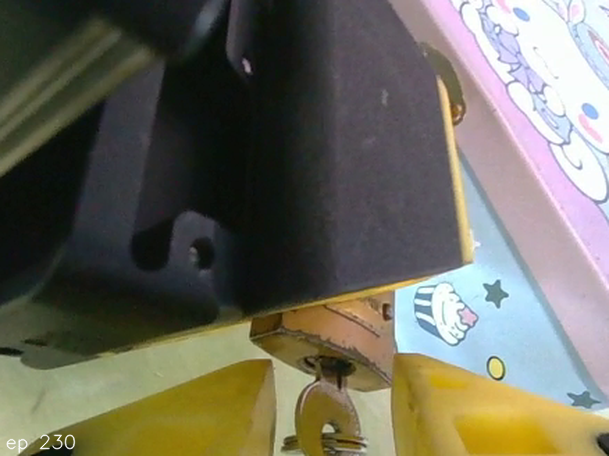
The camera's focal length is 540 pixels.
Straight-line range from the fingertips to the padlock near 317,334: 0.01m.
